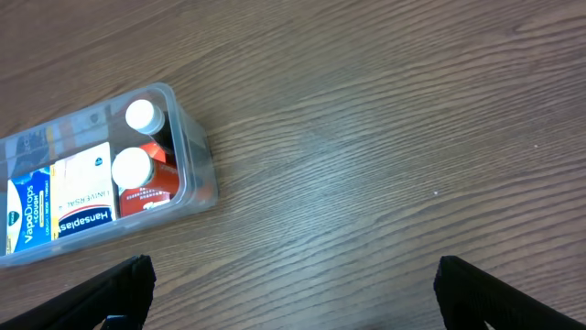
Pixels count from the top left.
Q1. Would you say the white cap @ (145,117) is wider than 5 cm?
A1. Nope.

